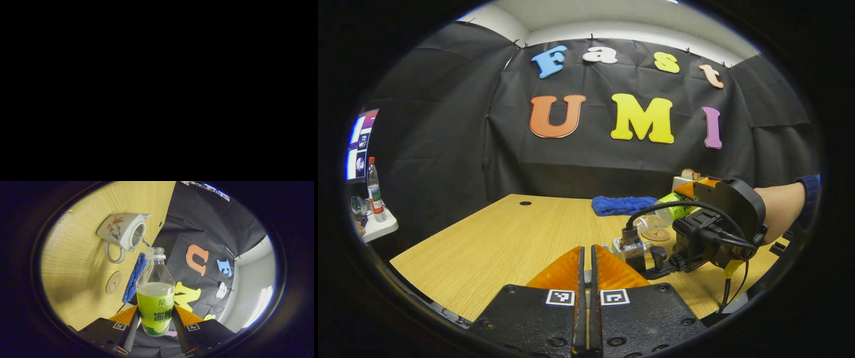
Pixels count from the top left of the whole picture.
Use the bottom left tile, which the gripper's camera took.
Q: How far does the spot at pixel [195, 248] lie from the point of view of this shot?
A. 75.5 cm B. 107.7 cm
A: A
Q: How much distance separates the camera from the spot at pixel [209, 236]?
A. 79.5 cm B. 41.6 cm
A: A
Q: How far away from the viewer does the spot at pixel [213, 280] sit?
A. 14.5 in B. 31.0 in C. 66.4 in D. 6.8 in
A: B
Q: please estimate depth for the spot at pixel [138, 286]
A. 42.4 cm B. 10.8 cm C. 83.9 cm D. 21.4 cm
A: B
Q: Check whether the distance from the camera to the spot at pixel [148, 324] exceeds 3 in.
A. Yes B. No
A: A
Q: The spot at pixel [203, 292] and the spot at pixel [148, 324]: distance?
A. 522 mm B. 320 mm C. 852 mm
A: C
